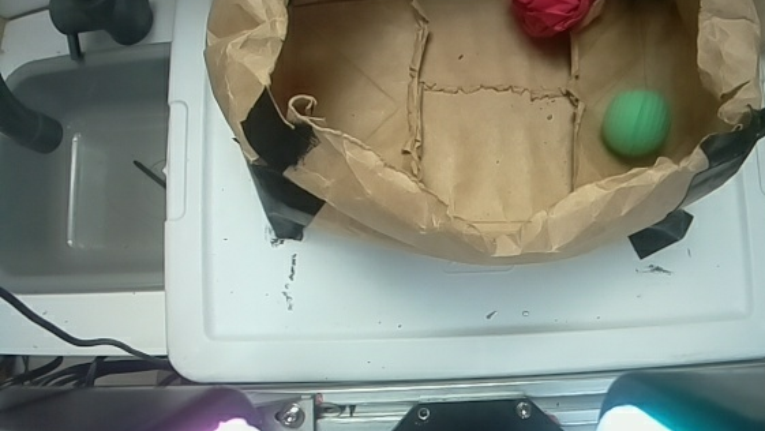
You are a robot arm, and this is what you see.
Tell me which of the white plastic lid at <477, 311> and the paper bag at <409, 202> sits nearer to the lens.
That would be the paper bag.
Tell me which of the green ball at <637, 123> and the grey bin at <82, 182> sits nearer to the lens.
That would be the green ball.
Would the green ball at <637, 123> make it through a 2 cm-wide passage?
no
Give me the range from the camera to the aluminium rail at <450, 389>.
Depth: 0.297 m.
